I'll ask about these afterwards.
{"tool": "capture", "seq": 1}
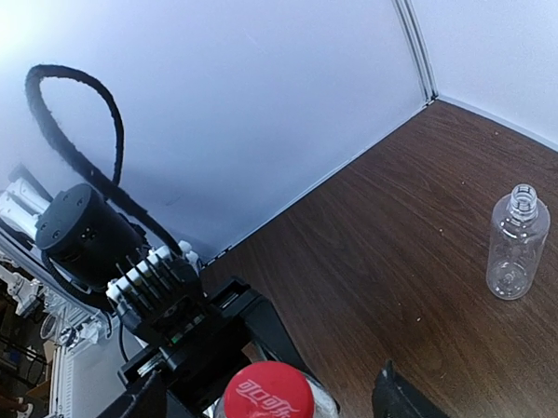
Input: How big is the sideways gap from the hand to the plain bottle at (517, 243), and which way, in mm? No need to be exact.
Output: Right by 252 mm.
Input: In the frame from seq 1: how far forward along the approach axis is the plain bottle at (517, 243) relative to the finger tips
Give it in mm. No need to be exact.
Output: 156 mm.
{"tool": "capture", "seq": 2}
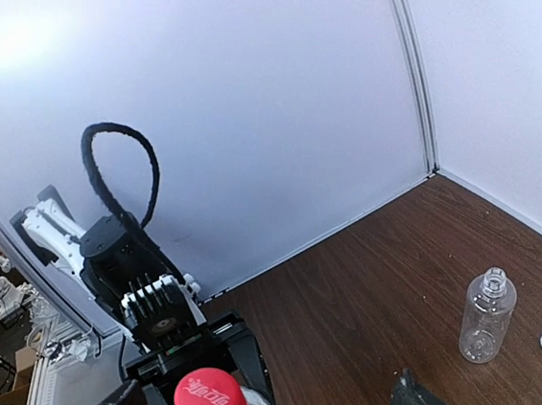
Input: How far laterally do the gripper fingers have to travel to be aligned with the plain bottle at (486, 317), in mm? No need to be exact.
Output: Right by 268 mm.
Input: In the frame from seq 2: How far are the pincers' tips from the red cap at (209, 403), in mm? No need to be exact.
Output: 43 mm.
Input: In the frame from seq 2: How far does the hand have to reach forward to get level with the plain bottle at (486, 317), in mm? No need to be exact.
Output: 189 mm.
